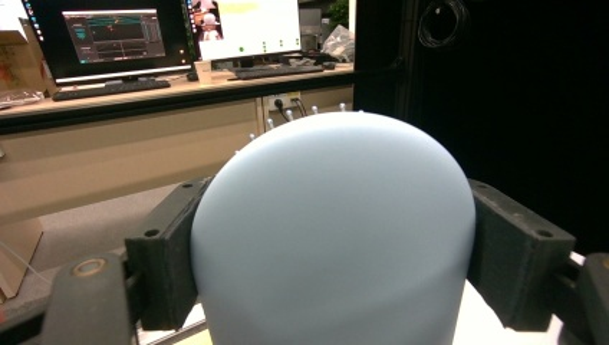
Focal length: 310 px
- Can you measure the spot at pixel column 266, row 171 to the spot at pixel column 479, row 157 in mm?
- About 1210 mm.
- Who's farther from the camera here, the spot at pixel column 572, row 304 or the spot at pixel column 147, row 28?
- It would be the spot at pixel column 147, row 28.
- Which is closer to where the photo was taken from, the spot at pixel column 198, row 43 or the spot at pixel column 479, row 157?
- I'd say the spot at pixel column 479, row 157.
